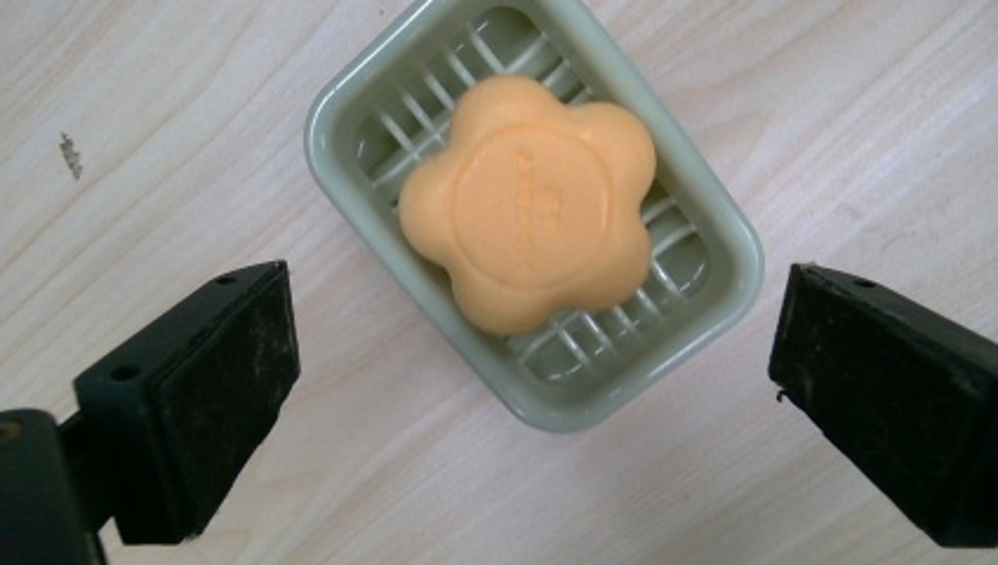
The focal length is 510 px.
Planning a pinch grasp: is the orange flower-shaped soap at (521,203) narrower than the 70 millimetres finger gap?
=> Yes
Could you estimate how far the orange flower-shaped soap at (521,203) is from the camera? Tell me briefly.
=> Depth: 119 millimetres.
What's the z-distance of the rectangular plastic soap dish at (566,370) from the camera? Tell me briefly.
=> Around 159 millimetres.
